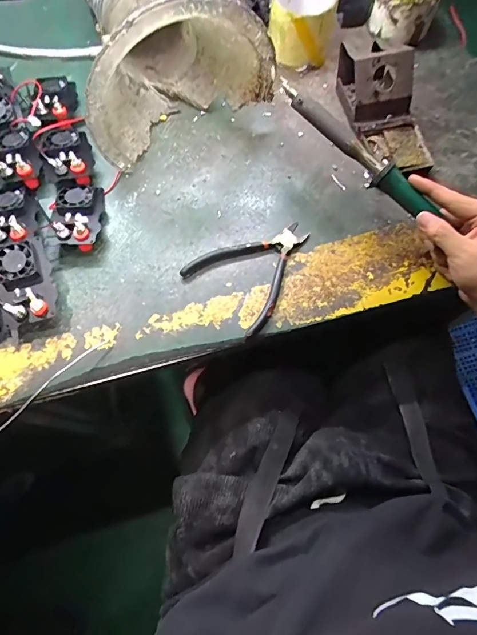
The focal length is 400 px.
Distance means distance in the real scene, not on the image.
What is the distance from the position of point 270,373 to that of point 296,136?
11.93 inches

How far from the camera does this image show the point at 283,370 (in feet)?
1.645

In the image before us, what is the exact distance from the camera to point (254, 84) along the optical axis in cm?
47.4

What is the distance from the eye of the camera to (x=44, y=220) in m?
0.457

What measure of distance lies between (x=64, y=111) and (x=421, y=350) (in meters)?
0.536

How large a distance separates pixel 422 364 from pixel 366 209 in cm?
20.9

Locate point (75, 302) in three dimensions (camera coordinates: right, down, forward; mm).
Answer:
(-179, -16, 445)

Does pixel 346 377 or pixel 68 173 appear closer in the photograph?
pixel 68 173

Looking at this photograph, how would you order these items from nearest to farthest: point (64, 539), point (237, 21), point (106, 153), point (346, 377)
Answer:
point (237, 21) < point (106, 153) < point (346, 377) < point (64, 539)

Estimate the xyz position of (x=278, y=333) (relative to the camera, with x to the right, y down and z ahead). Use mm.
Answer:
(43, 17, 433)

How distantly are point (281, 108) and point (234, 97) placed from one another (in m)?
0.062

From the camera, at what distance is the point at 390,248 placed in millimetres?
468

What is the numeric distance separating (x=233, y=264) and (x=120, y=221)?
0.478ft

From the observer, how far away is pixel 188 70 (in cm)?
52.2

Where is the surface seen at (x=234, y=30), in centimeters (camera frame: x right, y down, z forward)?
(-0.4, -28.8, 40.5)

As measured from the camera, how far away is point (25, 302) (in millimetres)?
412

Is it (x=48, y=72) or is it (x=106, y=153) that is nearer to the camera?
(x=106, y=153)

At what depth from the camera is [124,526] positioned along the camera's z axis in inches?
41.96

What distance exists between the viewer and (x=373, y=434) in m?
0.488

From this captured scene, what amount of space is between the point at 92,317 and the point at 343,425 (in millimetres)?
323

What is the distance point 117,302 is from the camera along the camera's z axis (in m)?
0.446

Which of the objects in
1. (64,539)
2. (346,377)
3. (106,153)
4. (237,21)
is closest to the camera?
(237,21)

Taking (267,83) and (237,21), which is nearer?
(237,21)
